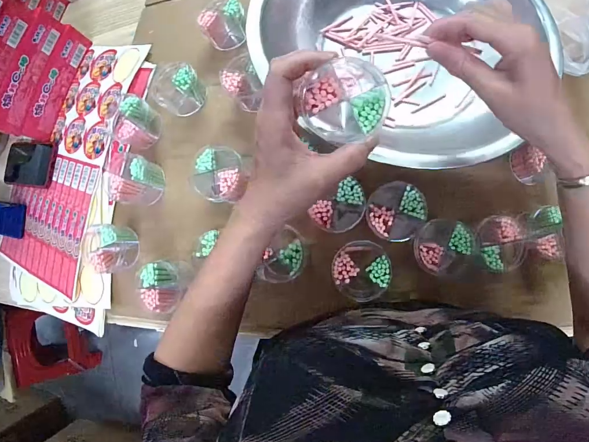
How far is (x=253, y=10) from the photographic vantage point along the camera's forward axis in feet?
1.173

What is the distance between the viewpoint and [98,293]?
488 millimetres

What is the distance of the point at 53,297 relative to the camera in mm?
512

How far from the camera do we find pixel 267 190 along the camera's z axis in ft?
0.858

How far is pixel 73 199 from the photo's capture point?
1.664 feet

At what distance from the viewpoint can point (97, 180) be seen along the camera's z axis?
0.490 m

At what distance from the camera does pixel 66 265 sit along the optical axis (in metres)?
0.494

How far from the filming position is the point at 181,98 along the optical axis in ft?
1.518
